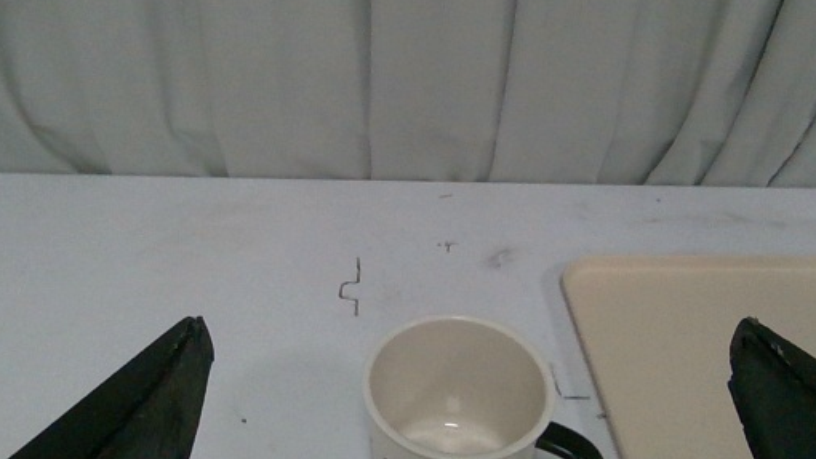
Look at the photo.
Q1. Give the two-axis move, ignoring depth, that centers the gripper on the mug seen at (458, 391). I need it in inches. Answer in JSON. Positive means right and up.
A1. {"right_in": 1.0, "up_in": -8.8}

Q2. how far forward along the tool axis is the mug seen at (458, 391) relative to the finger tips
I need it in inches. Answer in JSON.
A2. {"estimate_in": 7.5}

